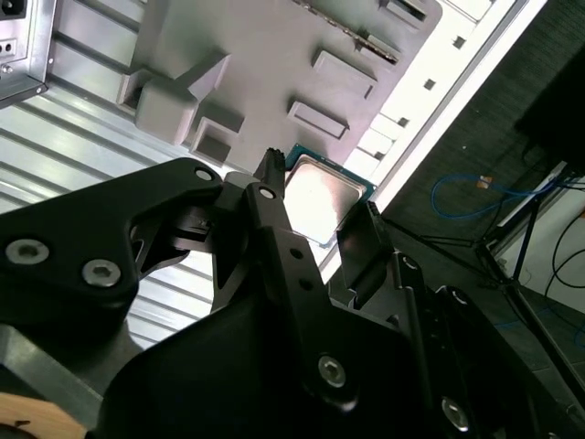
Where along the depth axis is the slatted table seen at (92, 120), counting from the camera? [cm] About 35.6 centimeters
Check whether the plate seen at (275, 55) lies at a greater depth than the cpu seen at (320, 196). Yep
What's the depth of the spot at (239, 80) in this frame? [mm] About 324 millimeters
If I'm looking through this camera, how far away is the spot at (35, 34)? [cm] About 30.5 centimeters
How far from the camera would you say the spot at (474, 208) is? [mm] About 1367 millimeters
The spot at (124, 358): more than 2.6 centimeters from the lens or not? Yep
